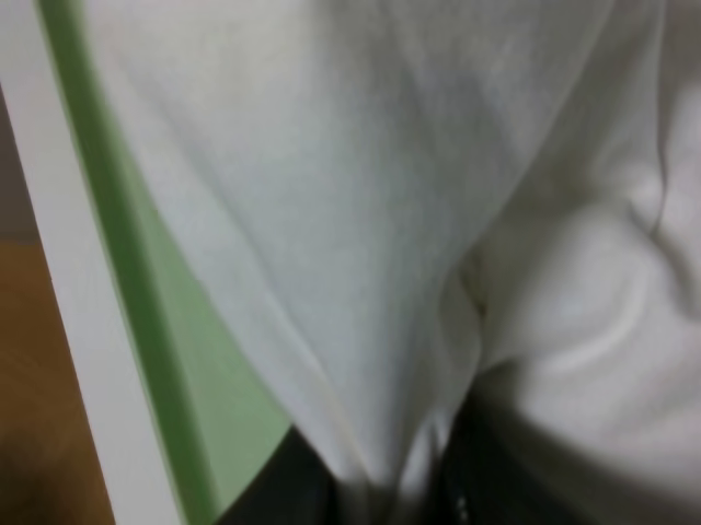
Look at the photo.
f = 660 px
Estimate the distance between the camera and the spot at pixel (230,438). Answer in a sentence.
The depth is 21cm.
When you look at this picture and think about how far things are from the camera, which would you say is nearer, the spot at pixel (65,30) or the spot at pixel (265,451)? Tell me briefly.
The spot at pixel (265,451).
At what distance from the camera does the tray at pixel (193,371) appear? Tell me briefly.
Approximately 22cm.
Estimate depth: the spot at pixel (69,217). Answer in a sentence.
It's roughly 25cm from the lens.
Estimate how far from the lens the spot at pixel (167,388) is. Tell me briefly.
22cm from the camera.
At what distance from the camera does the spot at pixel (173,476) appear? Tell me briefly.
Around 22cm.
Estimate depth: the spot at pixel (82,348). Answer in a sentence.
That's 24cm.
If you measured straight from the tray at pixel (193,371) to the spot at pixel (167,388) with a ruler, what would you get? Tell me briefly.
Roughly 1cm in a straight line.
